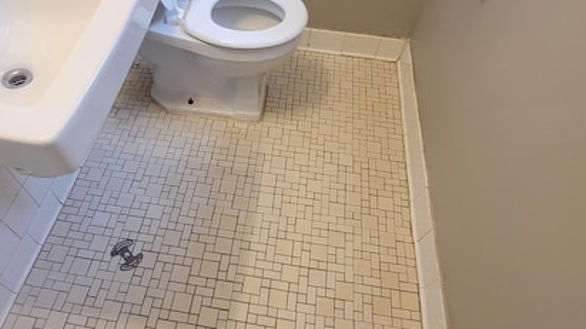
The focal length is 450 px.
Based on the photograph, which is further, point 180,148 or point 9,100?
point 180,148

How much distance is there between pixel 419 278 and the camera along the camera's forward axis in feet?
4.43

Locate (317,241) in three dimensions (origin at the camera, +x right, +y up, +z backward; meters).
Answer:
(0.07, -0.24, -1.39)

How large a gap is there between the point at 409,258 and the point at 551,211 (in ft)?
1.90

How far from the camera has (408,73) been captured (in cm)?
197

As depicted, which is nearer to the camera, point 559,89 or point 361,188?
point 559,89

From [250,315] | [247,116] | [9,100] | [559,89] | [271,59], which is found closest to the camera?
[9,100]

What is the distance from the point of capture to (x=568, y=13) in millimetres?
937

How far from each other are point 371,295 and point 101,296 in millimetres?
769

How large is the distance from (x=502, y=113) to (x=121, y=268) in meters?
1.08

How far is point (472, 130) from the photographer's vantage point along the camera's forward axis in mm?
1259

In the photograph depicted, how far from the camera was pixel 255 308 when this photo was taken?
4.01ft

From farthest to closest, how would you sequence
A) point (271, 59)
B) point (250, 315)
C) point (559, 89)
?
point (271, 59) > point (250, 315) > point (559, 89)

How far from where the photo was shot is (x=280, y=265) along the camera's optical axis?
1321mm

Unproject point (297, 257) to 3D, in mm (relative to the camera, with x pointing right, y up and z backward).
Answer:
(9, -282, -1346)

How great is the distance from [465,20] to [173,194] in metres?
1.05

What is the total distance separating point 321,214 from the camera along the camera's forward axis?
1463mm

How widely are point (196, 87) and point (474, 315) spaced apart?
3.87 feet

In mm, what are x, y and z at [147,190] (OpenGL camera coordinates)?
(-488, -86, -1443)

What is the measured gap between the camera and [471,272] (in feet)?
3.69

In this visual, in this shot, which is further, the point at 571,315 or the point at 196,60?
the point at 196,60

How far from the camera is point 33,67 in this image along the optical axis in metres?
0.81

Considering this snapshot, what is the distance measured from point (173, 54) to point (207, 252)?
0.71 meters
